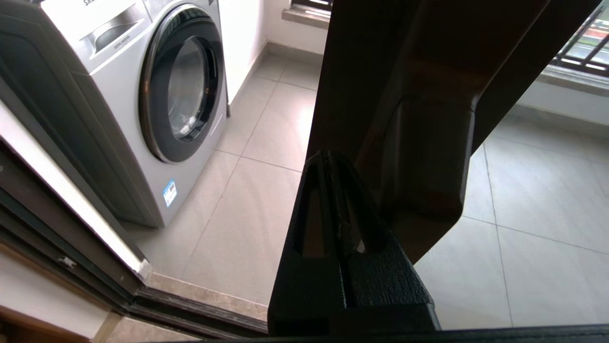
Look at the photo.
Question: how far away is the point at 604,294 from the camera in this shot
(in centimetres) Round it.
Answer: 118 cm

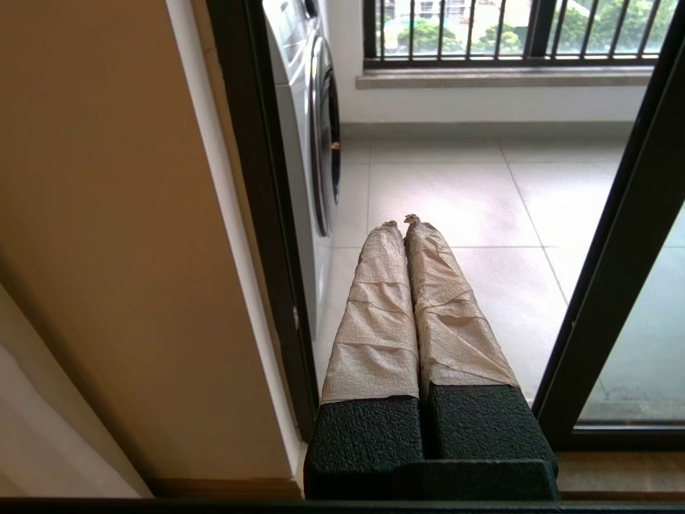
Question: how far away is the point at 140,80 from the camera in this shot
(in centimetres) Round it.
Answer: 44 cm

